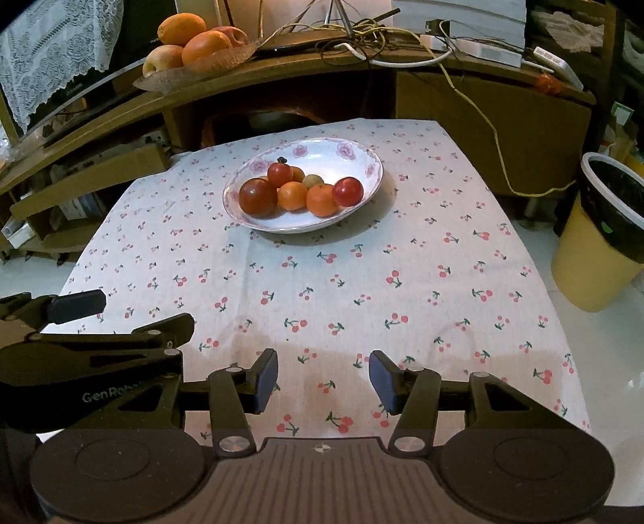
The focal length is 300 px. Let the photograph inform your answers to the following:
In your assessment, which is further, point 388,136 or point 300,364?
point 388,136

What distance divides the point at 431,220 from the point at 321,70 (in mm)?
311

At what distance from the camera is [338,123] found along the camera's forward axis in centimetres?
44.6

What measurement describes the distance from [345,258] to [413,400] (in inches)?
8.17

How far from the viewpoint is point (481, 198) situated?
0.299 metres

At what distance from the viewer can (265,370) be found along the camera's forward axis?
106 mm

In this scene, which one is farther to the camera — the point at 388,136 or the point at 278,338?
the point at 388,136

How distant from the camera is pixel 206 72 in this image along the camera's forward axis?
36.1 centimetres

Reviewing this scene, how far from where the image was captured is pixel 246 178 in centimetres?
34.8

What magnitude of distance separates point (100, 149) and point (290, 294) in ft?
1.955

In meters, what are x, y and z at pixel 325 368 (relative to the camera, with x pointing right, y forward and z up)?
(0.001, 0.213, -0.061)

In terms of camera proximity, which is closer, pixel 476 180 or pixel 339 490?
pixel 339 490

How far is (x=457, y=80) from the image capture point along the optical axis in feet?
1.220

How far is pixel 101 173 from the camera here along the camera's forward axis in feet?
1.495

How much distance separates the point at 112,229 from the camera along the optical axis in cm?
36.7

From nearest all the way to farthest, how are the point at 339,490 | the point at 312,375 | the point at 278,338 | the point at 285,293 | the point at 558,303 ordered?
the point at 339,490, the point at 312,375, the point at 278,338, the point at 285,293, the point at 558,303

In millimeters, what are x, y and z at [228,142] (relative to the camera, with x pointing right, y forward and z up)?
(-172, 476, 255)

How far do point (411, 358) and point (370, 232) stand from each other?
136mm

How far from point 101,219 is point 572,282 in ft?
3.892

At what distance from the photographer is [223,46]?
335 millimetres

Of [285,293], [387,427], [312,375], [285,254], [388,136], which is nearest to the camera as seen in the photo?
[387,427]

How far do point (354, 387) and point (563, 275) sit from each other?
1.980 feet

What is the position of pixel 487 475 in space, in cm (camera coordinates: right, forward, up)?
(3.1, 4.1, -3.6)
